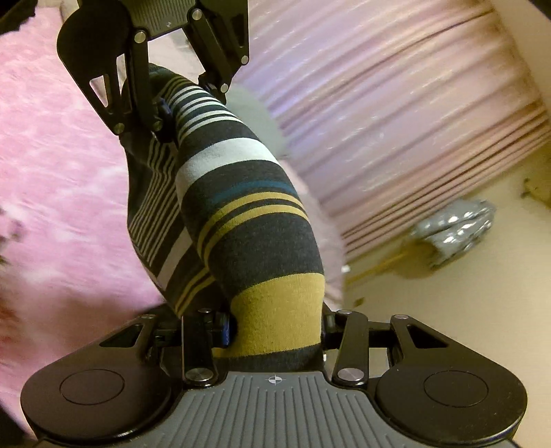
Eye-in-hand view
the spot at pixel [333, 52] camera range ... 138.3 centimetres.
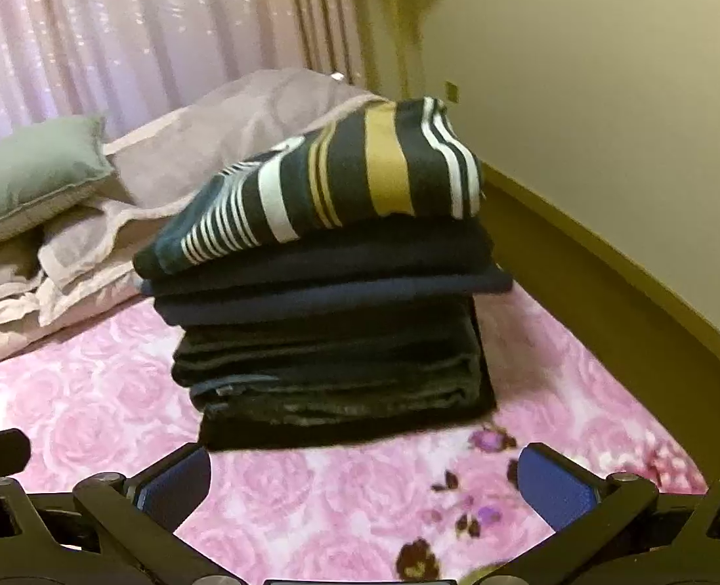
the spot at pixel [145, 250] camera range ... 40.8 centimetres.
